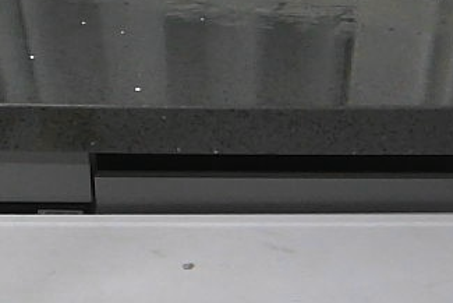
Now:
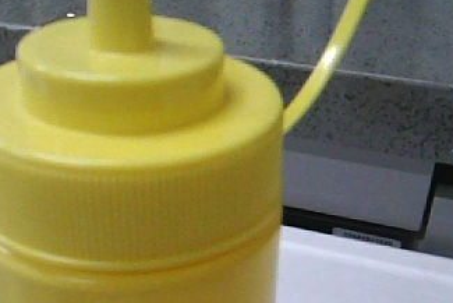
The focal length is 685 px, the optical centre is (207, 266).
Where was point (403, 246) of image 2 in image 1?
[84, 212]
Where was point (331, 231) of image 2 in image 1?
[37, 212]
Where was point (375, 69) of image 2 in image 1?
[34, 101]
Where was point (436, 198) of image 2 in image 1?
[96, 178]
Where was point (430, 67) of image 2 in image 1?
[69, 97]
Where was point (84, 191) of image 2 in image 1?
out of view
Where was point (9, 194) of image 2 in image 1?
out of view
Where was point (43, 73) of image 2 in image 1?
out of view
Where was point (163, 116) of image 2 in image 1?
out of view
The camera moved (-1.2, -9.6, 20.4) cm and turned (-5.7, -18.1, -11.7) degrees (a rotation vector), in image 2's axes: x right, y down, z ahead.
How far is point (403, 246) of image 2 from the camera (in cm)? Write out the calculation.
In image 1: (84, 212)
Lens distortion: small
With the camera's turn undone = (84, 212) rotated by (5.7, 18.1, 11.7) degrees = (322, 141)
Parallax in y = 141 - 246 = -105 px
Pixels from centre = 141 - 266 = -125 px
Depth = (focal length * move down - pixels from centre * move ahead) / parallax = (685 * (-9.6) - (-125) * 20.4) / (-105) = (-6576 - (-2550)) / (-105) = -4026 / (-105) = 38.3 cm
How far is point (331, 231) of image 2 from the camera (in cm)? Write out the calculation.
In image 1: (37, 212)
Lens distortion: small
With the camera's turn undone = (37, 212) rotated by (5.7, 18.1, 11.7) degrees = (276, 134)
Parallax in y = 134 - 231 = -97 px
Pixels from centre = 134 - 266 = -132 px
Depth = (focal length * move down - pixels from centre * move ahead) / parallax = (685 * (-9.6) - (-132) * 20.4) / (-97) = (-6576 - (-2692.8)) / (-97) = -3883.2 / (-97) = 40.0 cm
